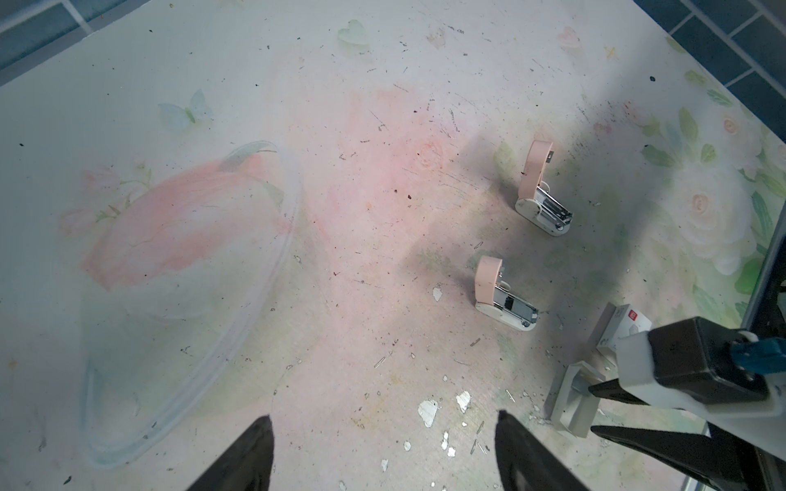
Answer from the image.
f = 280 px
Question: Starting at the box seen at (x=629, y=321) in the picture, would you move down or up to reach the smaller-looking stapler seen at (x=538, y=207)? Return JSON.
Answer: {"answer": "up"}

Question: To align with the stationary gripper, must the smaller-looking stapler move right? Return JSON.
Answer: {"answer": false}

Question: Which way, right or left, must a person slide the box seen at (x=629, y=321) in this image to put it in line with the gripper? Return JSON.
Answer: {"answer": "left"}

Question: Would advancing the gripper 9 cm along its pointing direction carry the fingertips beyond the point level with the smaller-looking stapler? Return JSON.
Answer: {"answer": false}

